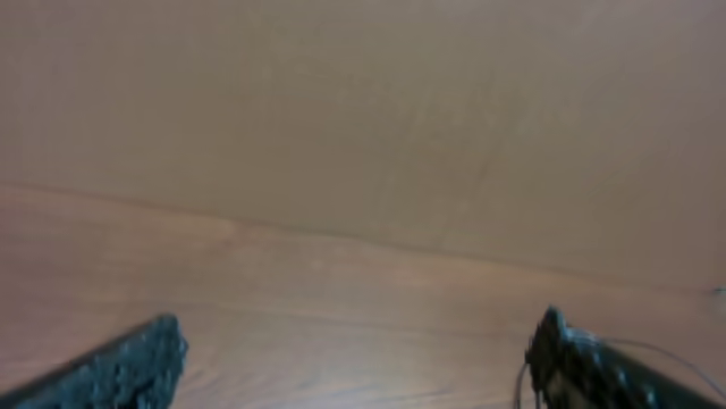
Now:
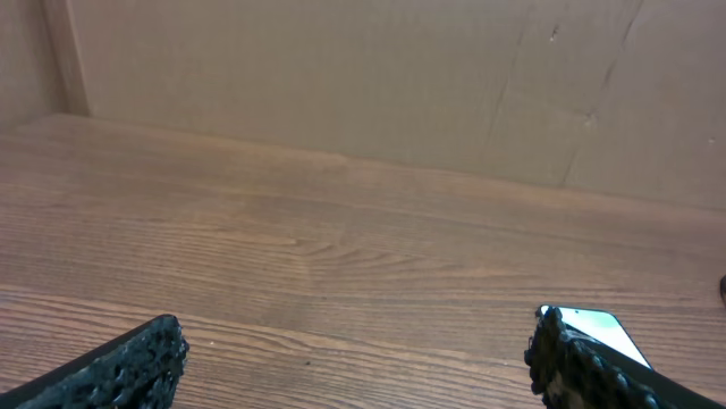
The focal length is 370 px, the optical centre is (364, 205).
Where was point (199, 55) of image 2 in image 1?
[60, 130]
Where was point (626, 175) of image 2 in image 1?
[490, 250]
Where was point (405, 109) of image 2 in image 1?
[291, 192]
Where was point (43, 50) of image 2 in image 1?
out of view
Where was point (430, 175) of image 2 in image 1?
[315, 251]
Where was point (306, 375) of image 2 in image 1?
out of view
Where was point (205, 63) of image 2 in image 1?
[70, 138]
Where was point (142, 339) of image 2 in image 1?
on the gripper
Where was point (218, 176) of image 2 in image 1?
[92, 276]
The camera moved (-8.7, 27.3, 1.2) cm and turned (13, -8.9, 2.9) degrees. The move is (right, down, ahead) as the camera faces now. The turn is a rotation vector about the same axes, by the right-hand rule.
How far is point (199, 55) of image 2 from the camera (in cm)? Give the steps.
In image 1: (60, 130)
Lens distortion: small
With the camera's turn undone = (60, 130) rotated by (-13, 8.9, -2.9) degrees = (148, 231)
Shift in y = 231 - 55 = 176 px
Pixels from centre = 231 - 205 = 26 px
Depth = (focal length · move down - pixels from centre · move ahead) / shift = (370 · 27.3 - 26 · 1.2) / 176 = (10101 - 31.2) / 176 = 10069.8 / 176 = 57.2 cm
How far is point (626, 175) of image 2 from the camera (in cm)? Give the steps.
In image 1: (490, 250)
Lens distortion: small
With the camera's turn undone = (490, 250) rotated by (-13, 8.9, -2.9) degrees = (573, 337)
Shift in y = 337 - 175 = 162 px
Pixels from centre = 337 - 205 = 132 px
Depth = (focal length · move down - pixels from centre · move ahead) / shift = (370 · 27.3 - 132 · 1.2) / 162 = (10101 - 158.4) / 162 = 9942.6 / 162 = 61.4 cm
